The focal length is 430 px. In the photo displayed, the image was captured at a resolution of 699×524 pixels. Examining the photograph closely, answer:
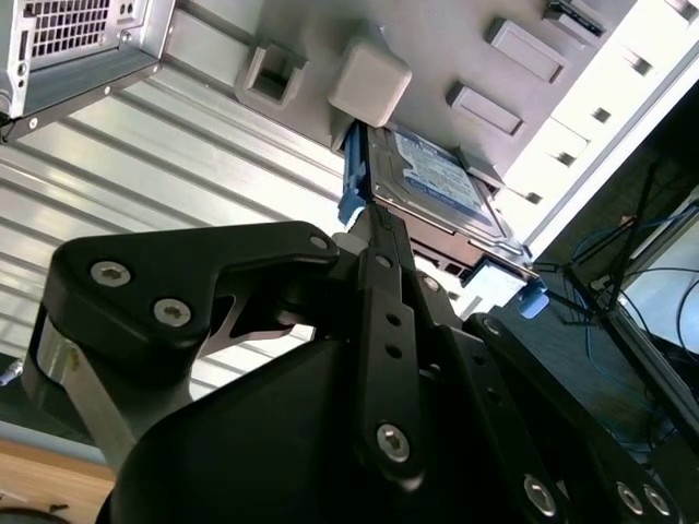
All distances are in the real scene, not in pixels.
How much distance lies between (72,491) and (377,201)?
3.115 feet

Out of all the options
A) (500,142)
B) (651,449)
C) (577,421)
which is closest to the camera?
(577,421)

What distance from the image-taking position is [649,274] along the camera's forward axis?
123.0cm

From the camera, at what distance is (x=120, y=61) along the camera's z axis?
0.851ft

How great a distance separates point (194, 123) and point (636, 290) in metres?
1.36

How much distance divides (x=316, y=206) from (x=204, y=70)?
134 millimetres

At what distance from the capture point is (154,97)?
0.32 metres

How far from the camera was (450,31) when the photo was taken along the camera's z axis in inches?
11.45

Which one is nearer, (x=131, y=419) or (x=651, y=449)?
(x=131, y=419)

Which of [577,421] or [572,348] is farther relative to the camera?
[572,348]

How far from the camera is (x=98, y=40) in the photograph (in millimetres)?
238

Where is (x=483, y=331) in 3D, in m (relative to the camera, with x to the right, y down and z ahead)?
(0.035, 0.019, 0.113)

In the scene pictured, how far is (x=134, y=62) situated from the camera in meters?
0.27

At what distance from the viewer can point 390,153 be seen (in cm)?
25.4

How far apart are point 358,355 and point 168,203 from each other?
336 millimetres

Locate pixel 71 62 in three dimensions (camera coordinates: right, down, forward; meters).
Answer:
(-0.142, -0.101, 0.220)

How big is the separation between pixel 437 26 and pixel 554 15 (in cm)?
7.3

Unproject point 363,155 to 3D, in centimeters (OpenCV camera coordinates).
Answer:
(0.9, -5.9, 24.7)

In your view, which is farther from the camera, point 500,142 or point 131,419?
point 500,142

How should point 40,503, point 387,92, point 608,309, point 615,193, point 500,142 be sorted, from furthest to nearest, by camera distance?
point 615,193
point 608,309
point 40,503
point 500,142
point 387,92

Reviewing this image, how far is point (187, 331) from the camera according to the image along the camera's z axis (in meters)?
0.07

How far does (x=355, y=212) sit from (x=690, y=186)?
55.65 inches

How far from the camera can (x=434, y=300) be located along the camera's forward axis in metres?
0.12
